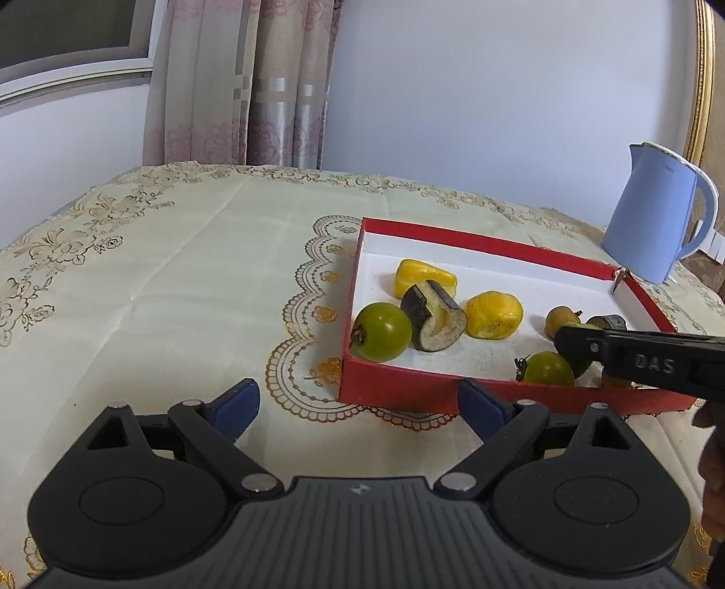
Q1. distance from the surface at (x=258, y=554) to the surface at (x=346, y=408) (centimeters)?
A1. about 13.4 cm

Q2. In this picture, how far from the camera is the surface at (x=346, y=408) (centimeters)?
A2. about 17.4 cm

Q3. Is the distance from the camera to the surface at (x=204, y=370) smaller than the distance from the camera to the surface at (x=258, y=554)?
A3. no

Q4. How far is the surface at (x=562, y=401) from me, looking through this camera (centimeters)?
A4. about 16.1 cm

